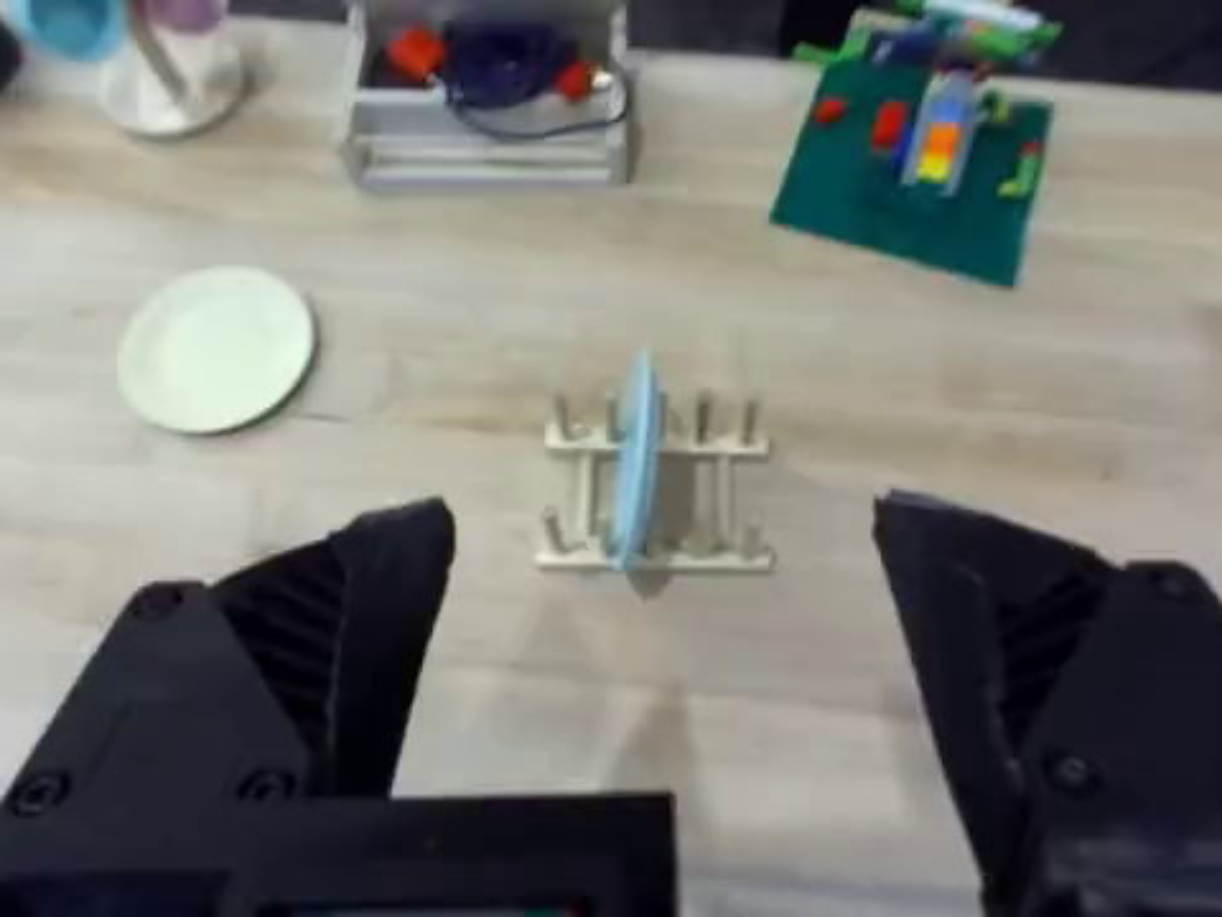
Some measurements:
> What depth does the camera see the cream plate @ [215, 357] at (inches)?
22.3
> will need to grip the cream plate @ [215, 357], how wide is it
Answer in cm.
11.8
